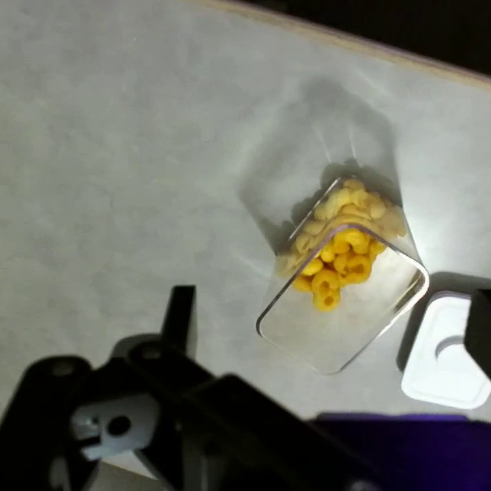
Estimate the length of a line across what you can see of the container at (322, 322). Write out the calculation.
Actual span ~ 20.9 cm
Edges: (295, 356), (397, 206)
Span in pixels = sqrt((397 - 295)**2 + (356 - 206)**2) = 181 px
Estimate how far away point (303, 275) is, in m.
0.596
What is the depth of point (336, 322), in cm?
66.0
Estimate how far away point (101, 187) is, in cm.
63.8
